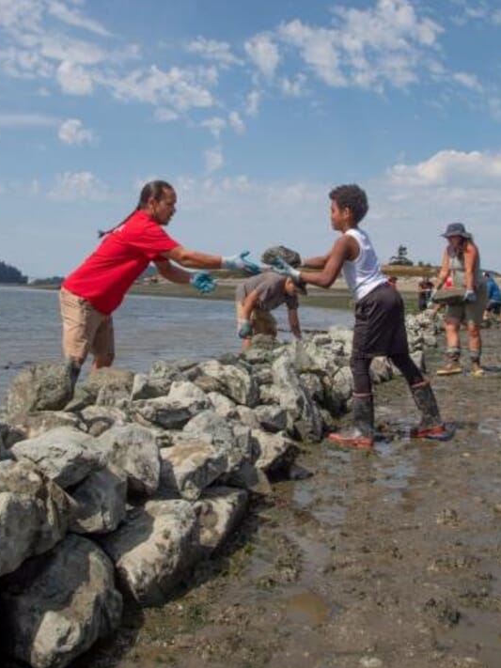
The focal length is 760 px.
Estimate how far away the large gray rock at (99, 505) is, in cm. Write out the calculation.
Opposite edges: (102, 466), (102, 535)
True size ≈ 33.2 cm
Size in pixels = 535 - 466 = 69 px
Distance = focal length × true size / size in pixels = 760 × 33.2 / 69 = 365.7 cm
